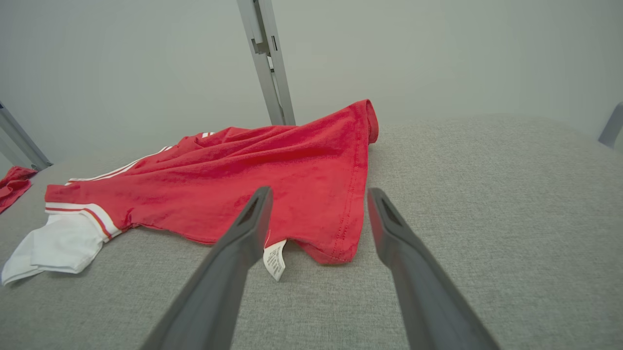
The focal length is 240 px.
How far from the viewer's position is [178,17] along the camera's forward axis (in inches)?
23.87

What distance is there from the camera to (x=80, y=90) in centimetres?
74.5

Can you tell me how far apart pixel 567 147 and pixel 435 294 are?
1.229ft

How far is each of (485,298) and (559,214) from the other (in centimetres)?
12.2

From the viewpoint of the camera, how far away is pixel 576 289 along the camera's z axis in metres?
0.155

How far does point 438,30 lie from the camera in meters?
0.570

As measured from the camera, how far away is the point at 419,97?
664 millimetres

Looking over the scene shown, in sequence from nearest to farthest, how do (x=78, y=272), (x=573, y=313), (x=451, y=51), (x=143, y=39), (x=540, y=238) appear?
1. (x=573, y=313)
2. (x=540, y=238)
3. (x=78, y=272)
4. (x=451, y=51)
5. (x=143, y=39)

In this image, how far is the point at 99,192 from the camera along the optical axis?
29.9 centimetres

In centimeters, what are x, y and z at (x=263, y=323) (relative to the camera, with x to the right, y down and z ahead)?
(-3.4, 10.6, 16.9)

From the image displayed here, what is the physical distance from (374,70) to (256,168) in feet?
1.650

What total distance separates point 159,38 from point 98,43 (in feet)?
0.650

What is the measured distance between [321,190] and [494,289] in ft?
0.506

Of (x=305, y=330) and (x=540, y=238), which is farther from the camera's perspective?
(x=540, y=238)

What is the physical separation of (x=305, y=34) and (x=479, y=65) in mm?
452

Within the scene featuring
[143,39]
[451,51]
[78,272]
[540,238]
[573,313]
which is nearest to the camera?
[573,313]

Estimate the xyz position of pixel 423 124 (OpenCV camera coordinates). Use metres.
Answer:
(0.182, -0.080, 0.387)

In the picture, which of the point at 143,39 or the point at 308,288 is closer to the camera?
the point at 308,288

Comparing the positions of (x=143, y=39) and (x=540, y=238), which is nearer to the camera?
(x=540, y=238)

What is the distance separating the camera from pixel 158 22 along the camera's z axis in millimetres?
616

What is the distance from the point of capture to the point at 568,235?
0.187 m

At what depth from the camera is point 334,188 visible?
24.3 centimetres

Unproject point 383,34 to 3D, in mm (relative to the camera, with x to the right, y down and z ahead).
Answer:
(180, -344, 586)
